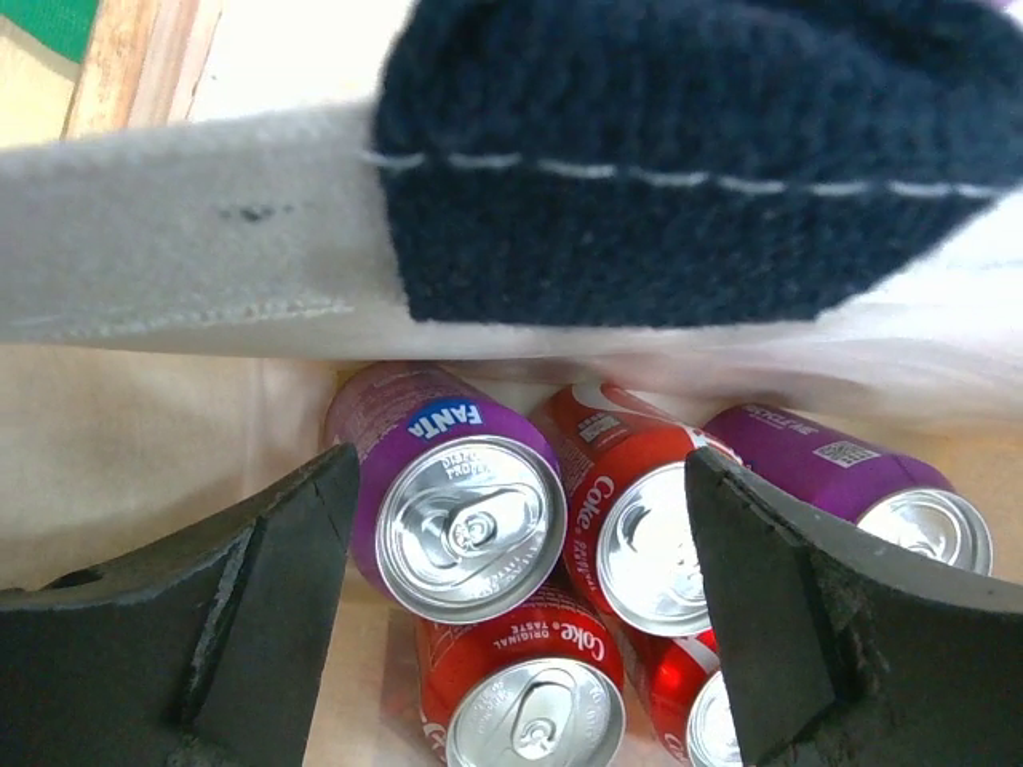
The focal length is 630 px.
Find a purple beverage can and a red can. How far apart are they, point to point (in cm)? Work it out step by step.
Purple beverage can: at (875, 488), depth ≈ 19.2 cm
Red can: at (520, 686), depth ≈ 17.6 cm
Gap in the image plane ≈ 12.2 cm
Depth gap = 19.2 − 17.6 = 1.6 cm
Total distance = √(gap in the image plane² + depth gap²) = √(12.2² + 1.6²) = 12.3 cm
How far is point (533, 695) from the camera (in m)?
0.177
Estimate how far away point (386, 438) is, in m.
0.165
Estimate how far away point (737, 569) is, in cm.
11.3
